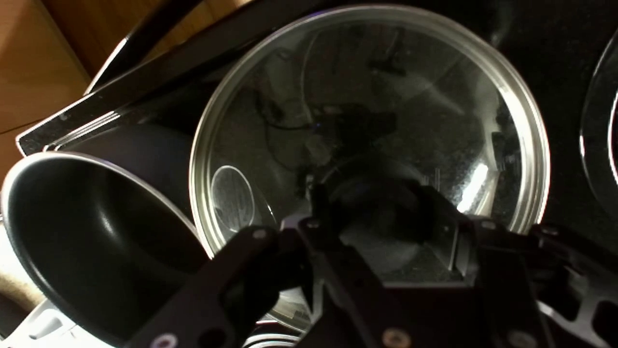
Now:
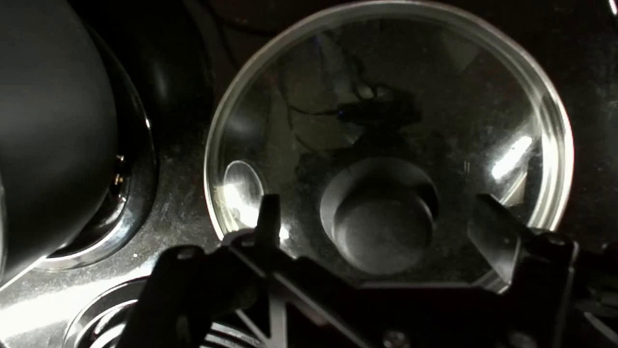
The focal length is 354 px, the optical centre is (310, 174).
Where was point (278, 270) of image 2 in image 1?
on the gripper
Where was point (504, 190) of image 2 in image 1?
hidden
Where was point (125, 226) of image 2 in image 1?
hidden
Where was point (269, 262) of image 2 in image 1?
on the gripper
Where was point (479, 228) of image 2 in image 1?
on the gripper
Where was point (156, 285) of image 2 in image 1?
on the gripper
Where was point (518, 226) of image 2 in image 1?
on the gripper
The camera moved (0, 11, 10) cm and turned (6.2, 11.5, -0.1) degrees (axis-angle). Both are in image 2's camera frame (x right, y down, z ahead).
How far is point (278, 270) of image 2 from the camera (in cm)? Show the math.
Same point in image 1: it moves with the camera, so can't triangulate
Depth by eye ≈ 9.3 cm
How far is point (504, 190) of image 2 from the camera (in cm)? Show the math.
Same point in image 1: hidden, so can't triangulate
Depth by eye ≈ 20.1 cm
